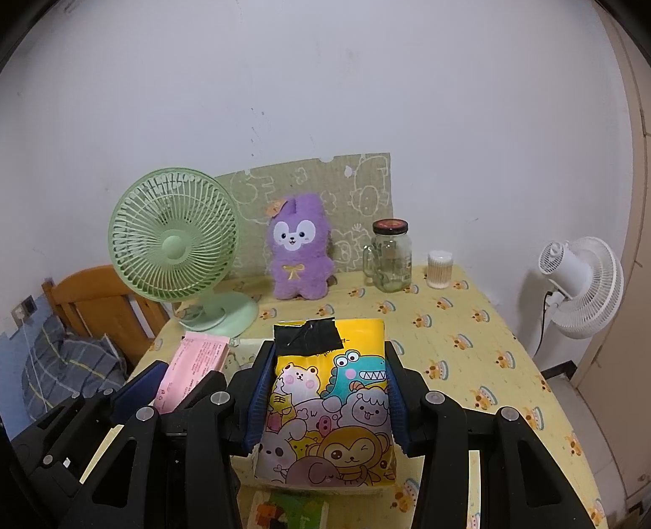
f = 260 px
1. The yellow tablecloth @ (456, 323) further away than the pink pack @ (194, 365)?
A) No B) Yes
B) Yes
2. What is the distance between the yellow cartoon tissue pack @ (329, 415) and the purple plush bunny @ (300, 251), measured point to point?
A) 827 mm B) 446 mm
B) 446 mm
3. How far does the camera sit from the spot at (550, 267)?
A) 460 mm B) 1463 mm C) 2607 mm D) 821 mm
A) 460 mm
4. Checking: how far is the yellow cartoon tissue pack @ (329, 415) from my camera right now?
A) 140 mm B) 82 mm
B) 82 mm
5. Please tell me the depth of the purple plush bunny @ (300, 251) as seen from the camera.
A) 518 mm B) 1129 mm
A) 518 mm
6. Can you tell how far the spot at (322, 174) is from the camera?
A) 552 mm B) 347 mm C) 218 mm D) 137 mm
A) 552 mm
